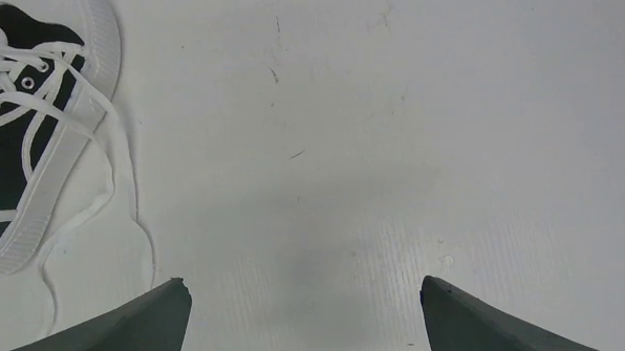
<question>Pulling the shoe seen at (47, 47) to centre it in the picture: is the leading edge its right or left side?</question>
<answer>Right</answer>
<question>To drop the black tongue seen at (24, 31) out of the shot soonest, which way should the camera pan, left or right?</question>
<answer>Right</answer>
<question>If the gripper was sweeping leftward in the camera view to line up with the black tongue seen at (24, 31) and stopped now, which describes its error, stopped short or overshot?</question>
<answer>Stopped short</answer>
